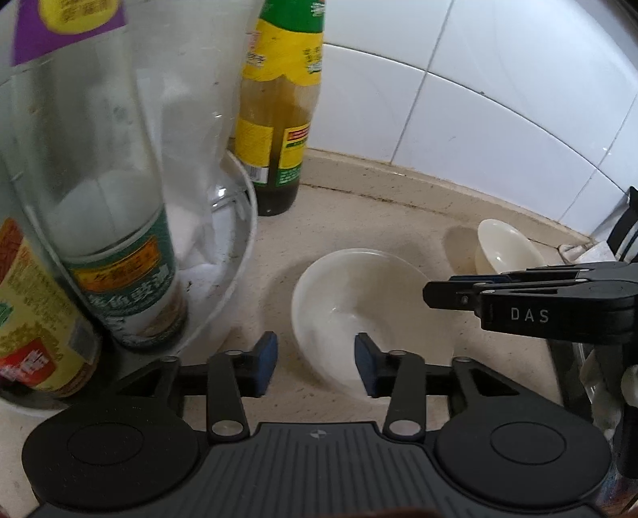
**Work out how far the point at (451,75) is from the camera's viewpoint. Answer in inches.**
9.8

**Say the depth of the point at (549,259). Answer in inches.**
15.1

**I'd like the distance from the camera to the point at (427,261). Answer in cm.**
31.0

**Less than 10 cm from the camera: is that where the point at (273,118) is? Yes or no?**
No.

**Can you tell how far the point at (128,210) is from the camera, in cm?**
9.7

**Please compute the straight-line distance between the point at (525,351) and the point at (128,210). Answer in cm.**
35.6

